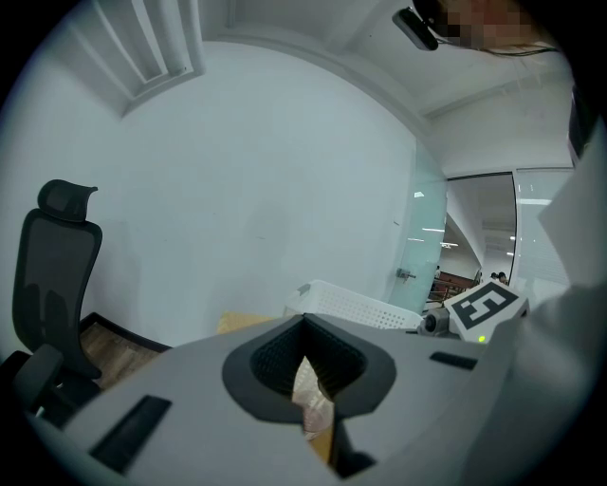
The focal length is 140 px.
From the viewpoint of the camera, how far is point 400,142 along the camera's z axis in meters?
1.070

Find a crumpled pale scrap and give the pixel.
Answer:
(312, 398)

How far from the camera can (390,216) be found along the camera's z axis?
3.591 feet

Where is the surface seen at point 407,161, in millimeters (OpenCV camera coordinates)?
(1026, -807, 1118)

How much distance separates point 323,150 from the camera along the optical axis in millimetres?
836

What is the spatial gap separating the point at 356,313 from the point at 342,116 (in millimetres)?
1267

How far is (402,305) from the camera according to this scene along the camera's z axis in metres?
1.164

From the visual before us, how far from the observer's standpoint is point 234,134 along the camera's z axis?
65.5 cm

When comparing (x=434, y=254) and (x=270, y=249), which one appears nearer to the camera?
(x=270, y=249)

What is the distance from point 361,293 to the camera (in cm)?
109.1

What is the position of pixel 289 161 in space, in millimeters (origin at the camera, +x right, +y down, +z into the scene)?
(-80, -484, 779)

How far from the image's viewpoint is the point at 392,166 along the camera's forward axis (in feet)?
3.446

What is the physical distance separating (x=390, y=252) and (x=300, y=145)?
1.104 meters

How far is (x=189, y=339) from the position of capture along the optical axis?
0.691 meters

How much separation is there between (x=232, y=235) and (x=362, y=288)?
3.340ft

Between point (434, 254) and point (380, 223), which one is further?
point (434, 254)

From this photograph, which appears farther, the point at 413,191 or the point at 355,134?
the point at 413,191

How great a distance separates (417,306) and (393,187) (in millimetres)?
1332
